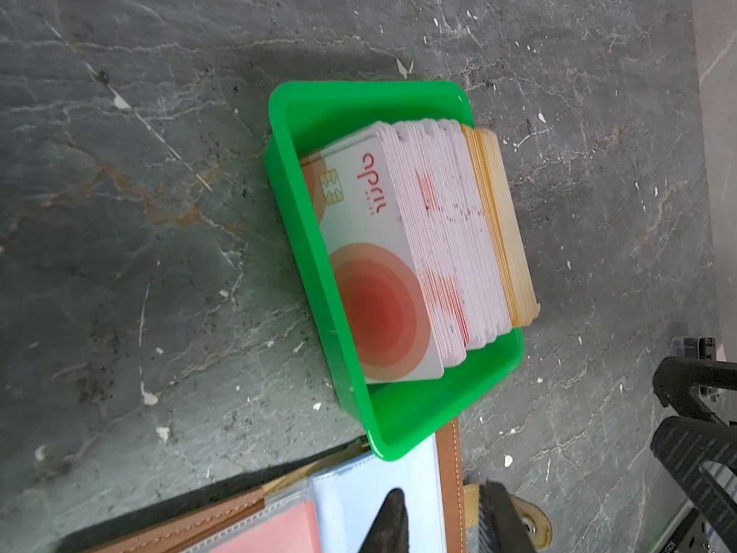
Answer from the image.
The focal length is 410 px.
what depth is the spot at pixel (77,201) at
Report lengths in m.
0.150 m
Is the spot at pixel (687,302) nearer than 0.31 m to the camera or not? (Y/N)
N
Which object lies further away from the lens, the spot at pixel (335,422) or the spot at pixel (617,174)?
the spot at pixel (617,174)
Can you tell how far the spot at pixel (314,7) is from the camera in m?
0.195 m
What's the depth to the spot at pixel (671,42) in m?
0.430 m
